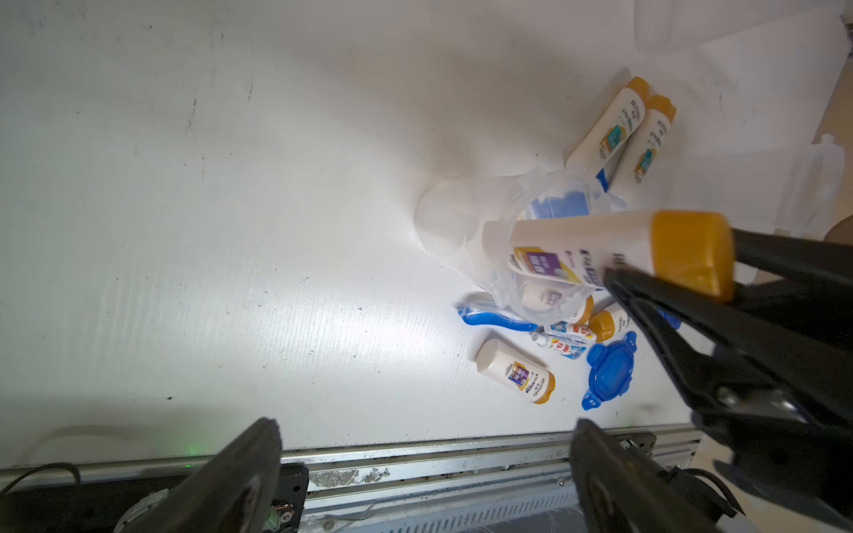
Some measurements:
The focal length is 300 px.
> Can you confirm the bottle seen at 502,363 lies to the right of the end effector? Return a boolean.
true
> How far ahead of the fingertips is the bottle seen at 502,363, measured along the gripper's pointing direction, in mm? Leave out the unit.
181
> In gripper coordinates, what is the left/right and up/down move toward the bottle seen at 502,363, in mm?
right: 84; down: 146
